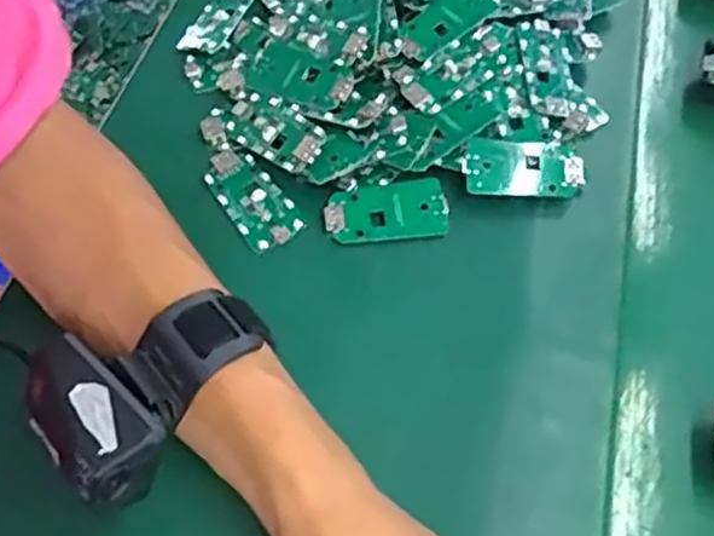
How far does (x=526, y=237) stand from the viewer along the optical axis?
401 mm

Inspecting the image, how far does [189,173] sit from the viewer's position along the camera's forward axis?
419mm

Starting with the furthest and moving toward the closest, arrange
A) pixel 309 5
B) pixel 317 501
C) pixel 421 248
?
pixel 309 5
pixel 421 248
pixel 317 501

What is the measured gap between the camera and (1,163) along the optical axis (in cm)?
33.6

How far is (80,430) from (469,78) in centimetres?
26.8

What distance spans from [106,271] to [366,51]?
7.59 inches

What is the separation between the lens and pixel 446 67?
424 mm

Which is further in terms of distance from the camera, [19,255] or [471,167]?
[471,167]

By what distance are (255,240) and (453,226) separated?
103 millimetres

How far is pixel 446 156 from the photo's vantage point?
0.409 m

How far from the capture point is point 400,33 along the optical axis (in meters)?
0.437

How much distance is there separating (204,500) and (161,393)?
0.056m

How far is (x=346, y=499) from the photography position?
0.912ft

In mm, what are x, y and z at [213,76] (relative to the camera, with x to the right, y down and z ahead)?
(-84, -113, 450)

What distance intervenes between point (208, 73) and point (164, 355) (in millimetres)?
207

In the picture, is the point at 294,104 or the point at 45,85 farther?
the point at 294,104

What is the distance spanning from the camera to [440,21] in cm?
43.4

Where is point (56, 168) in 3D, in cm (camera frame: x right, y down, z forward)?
(-12.9, -4.3, 33.4)

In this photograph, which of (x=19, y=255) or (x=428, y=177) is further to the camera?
(x=428, y=177)

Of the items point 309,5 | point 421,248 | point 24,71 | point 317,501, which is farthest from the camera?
point 309,5

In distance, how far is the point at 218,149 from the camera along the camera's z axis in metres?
0.424

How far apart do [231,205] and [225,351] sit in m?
0.124

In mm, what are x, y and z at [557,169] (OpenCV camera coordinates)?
(108, -53, 406)
